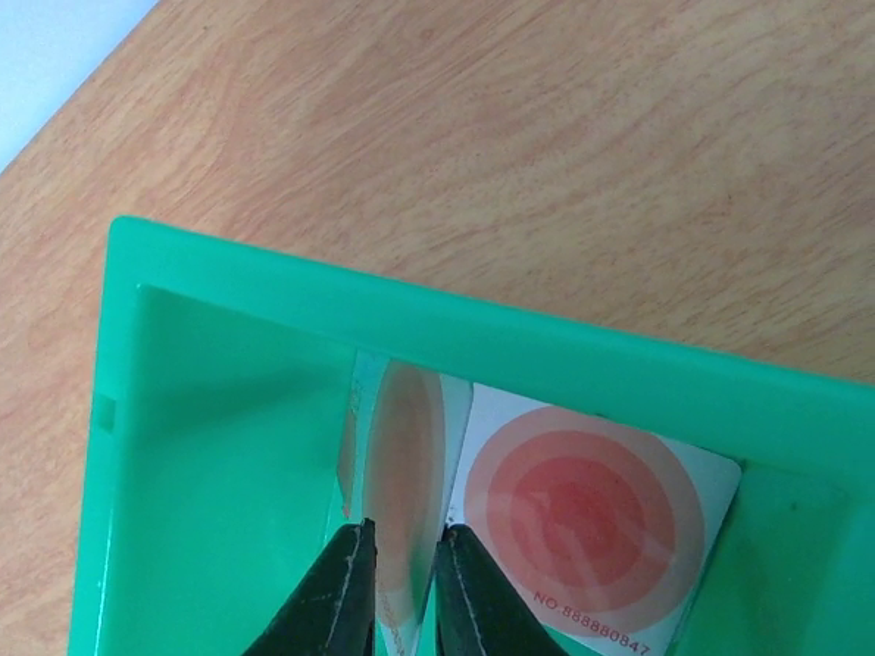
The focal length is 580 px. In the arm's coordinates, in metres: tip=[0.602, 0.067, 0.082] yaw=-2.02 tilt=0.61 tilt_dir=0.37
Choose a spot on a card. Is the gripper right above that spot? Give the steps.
Card: at (599, 514)
Where the gripper would land: (499, 480)
Offset right in the picture ≈ 0.023 m
Offset up in the picture ≈ -0.004 m
Picture right, in the arm's axes = (cos(yaw), sin(yaw)) = (cos(-2.02), sin(-2.02)) = (-0.434, -0.901)
Picture up, in the arm's axes = (-sin(yaw), cos(yaw)) = (0.901, -0.434)
Move = offset right × picture right + offset up × picture up = 0.023 × (-0.434, -0.901) + (-0.004) × (0.901, -0.434) = (-0.014, -0.019) m
New position = tip + move = (0.602, 0.067) + (-0.014, -0.019) = (0.588, 0.048) m
Distance to move = √((-0.014)² + (-0.019)²) = 0.024 m
Lined up (within 0.02 m)? 0.024 ≥ 0.02, so no
